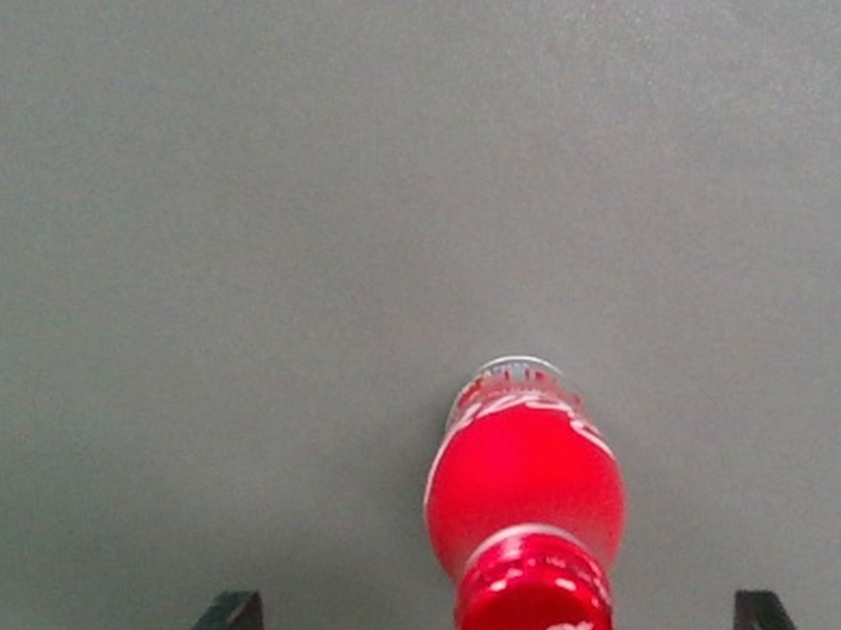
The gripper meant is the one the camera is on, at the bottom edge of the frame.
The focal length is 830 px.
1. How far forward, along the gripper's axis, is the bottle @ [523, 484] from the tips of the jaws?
35 mm.
